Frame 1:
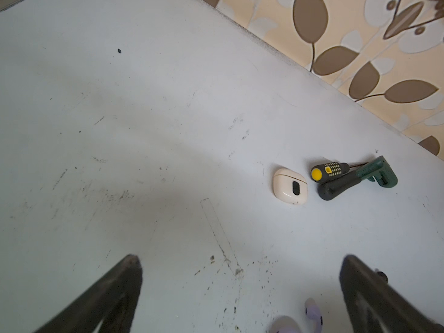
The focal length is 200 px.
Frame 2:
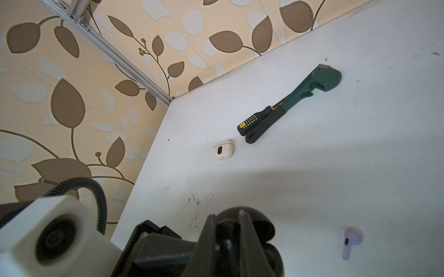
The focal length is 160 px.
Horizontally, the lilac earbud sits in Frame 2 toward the right.
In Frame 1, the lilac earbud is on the right.
